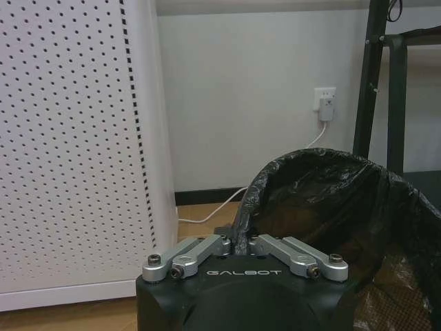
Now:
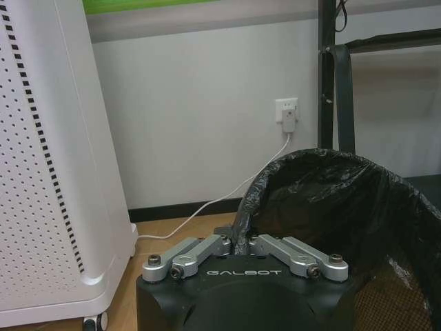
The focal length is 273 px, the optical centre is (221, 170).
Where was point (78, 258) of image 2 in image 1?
[153, 237]
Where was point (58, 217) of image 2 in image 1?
[141, 190]
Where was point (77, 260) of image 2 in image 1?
[152, 238]
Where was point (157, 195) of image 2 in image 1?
[189, 180]
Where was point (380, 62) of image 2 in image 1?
[417, 56]
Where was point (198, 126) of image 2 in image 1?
[236, 111]
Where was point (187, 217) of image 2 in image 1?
[221, 203]
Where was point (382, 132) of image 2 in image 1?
[411, 125]
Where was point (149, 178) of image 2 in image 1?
[182, 162]
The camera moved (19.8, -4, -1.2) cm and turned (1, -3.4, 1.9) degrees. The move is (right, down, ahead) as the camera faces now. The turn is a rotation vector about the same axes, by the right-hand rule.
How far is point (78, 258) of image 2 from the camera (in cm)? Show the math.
Match in image 1: (153, 237)
Lens distortion: small
Without the rotation = (153, 237) rotated by (-1, 3.4, -1.9) degrees = (172, 243)
Shift in x = 172 - 78 = 94 px
Pixels from centre = 172 - 221 = -49 px
Depth = (focal length * move right - pixels from centre * move ahead) / shift = (273 * 19.8 - (-49) * (-1.2)) / 94 = (5405.4 - 58.8) / 94 = 5346.6 / 94 = 56.9 cm
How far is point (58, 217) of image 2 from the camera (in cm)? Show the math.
Match in image 1: (141, 190)
Lens distortion: small
Without the rotation = (141, 190) rotated by (-1, 3.4, -1.9) degrees = (159, 197)
Shift in x = 159 - 58 = 101 px
Pixels from centre = 159 - 221 = -62 px
Depth = (focal length * move right - pixels from centre * move ahead) / shift = (273 * 19.8 - (-62) * (-1.2)) / 101 = (5405.4 - 74.4) / 101 = 5331 / 101 = 52.8 cm
